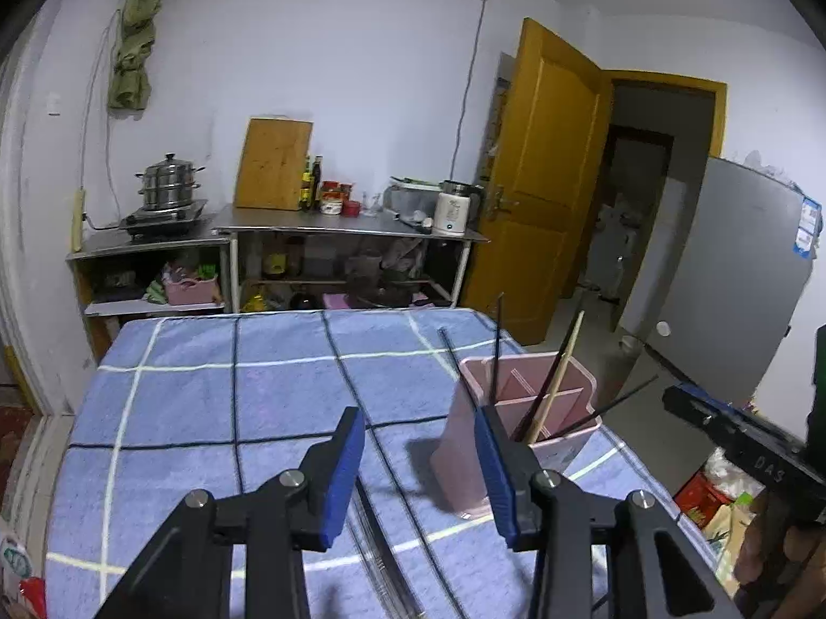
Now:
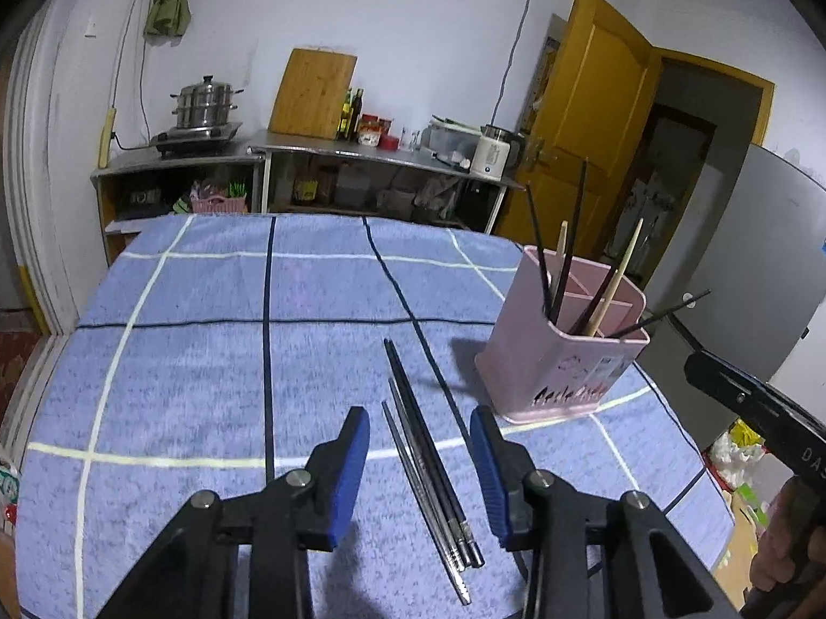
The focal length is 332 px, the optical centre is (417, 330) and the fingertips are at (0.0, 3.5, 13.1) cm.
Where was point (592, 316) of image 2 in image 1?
[536, 415]
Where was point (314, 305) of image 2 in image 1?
[277, 421]
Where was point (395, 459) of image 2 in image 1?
[359, 564]
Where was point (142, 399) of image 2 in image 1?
[140, 520]
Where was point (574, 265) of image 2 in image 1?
[517, 364]
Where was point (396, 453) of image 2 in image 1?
[359, 559]
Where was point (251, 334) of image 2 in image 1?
[223, 456]
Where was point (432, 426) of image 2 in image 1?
[391, 532]
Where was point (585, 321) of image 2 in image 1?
[528, 422]
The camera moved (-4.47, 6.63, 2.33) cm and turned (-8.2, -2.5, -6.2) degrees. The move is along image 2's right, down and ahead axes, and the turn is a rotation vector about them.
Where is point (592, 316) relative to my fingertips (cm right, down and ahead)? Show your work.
Match in image 1: (536, 415)
Lens distortion: too large to triangulate
Estimated depth ≈ 28.4 cm
Right of the camera ≈ 16.7 cm
Down from the camera ≈ -1.3 cm
Offset = (right, down, depth) - fingertips = (16.7, -1.3, 28.4) - (0.0, 3.5, 13.1) = (16.7, -4.8, 15.3) cm
Between the fingers? no
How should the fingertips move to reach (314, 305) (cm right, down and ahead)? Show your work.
Match in image 1: (277, 421)
Lens distortion: too large to triangulate
Estimated depth ≈ 36.1 cm
Right of the camera ≈ -11.6 cm
Down from the camera ≈ -2.8 cm
Offset = (right, down, depth) - fingertips = (-11.6, -2.8, 36.1) - (0.0, 3.5, 13.1) = (-11.6, -6.3, 23.0) cm
Between the fingers? no
